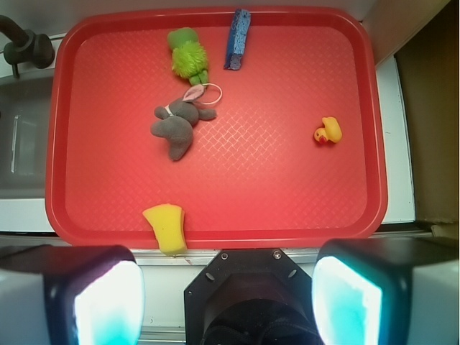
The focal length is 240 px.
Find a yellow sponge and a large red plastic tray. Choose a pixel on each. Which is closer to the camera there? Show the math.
Yellow sponge: pixel (166, 227), depth ≈ 25.4 cm
Large red plastic tray: pixel (345, 94), depth ≈ 30.0 cm
Compare the depths: 25.4 < 30.0
Closer to the camera: yellow sponge
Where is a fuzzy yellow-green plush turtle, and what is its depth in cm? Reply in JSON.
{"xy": [188, 57], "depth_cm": 28.2}
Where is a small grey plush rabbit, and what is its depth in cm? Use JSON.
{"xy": [177, 124], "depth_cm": 25.7}
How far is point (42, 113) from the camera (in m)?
0.314
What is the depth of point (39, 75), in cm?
31.9
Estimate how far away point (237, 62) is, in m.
0.296
